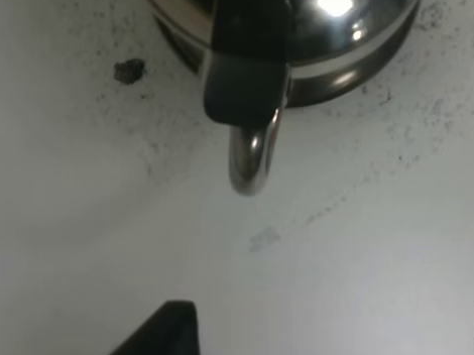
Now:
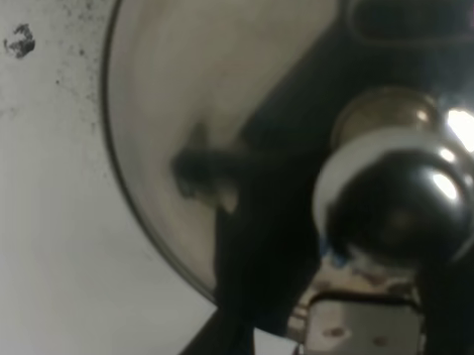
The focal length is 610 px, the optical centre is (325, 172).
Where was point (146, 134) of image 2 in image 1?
out of view
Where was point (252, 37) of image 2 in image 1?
out of view
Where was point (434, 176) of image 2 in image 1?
out of view
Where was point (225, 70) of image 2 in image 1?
out of view
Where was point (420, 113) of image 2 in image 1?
out of view
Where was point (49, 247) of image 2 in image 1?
[5, 67]
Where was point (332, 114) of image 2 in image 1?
out of view
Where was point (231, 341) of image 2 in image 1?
on the gripper
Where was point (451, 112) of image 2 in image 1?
out of view
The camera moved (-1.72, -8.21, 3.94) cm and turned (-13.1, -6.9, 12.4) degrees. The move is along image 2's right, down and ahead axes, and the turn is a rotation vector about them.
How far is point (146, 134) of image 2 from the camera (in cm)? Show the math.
Match in image 1: out of view, so can't triangulate
Depth ~ 9.0 cm
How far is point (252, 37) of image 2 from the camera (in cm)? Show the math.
Match in image 1: out of view, so can't triangulate
Depth ~ 8.4 cm
